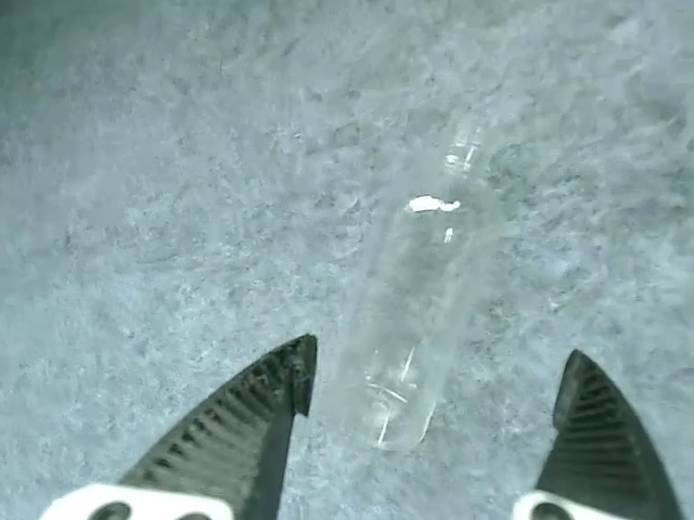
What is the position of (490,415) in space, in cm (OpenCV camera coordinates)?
(5.2, 6.1, 19.3)

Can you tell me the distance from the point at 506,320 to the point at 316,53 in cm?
14.2

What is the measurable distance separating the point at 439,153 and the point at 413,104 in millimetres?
23

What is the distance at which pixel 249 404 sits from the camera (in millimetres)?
95

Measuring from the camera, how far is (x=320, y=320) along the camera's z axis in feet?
0.760

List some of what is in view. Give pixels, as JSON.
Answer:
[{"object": "clear bottle", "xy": [418, 304]}]

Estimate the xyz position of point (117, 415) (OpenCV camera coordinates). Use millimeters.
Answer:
(-161, 103, 326)

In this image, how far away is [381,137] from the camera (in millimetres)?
207

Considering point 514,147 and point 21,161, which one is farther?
point 21,161

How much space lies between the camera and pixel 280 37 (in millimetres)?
229

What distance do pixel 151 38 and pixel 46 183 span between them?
144 mm

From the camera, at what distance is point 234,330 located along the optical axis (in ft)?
0.861

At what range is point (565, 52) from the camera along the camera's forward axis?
168 mm

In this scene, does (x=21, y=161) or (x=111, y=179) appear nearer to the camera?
(x=111, y=179)

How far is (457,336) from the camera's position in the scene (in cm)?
19.7

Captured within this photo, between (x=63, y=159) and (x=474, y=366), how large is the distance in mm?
301

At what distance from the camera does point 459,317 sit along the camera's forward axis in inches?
7.71
